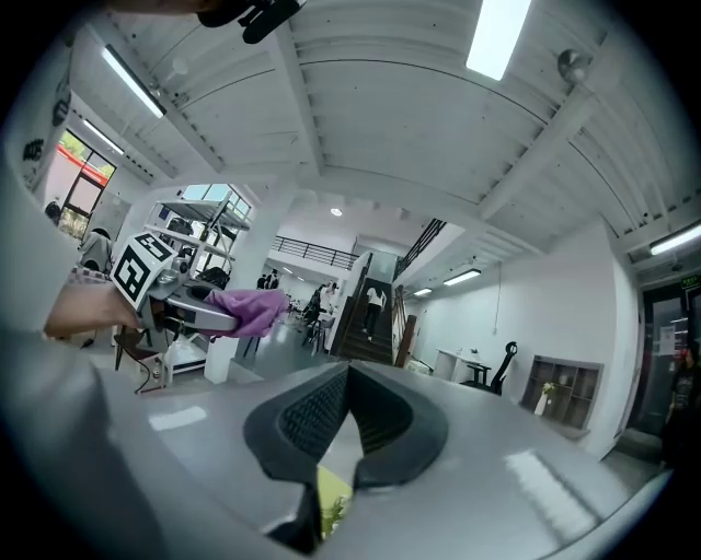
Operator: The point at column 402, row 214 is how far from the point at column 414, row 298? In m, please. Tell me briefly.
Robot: Best guess: 3.70 metres.
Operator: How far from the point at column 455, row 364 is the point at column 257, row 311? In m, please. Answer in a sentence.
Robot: My estimate is 3.61 metres.
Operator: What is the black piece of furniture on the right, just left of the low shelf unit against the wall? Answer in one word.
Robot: Chair
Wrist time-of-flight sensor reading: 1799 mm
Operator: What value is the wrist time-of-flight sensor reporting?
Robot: 1799 mm
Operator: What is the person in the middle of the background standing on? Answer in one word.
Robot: Stairs
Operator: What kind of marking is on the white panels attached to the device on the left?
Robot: They have black and white square patterns like printed tracking markers.
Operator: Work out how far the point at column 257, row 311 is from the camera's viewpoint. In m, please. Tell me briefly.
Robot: Roughly 0.20 metres from the viewpoint.
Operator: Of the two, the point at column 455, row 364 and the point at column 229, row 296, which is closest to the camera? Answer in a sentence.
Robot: The point at column 229, row 296 is the nearer one.
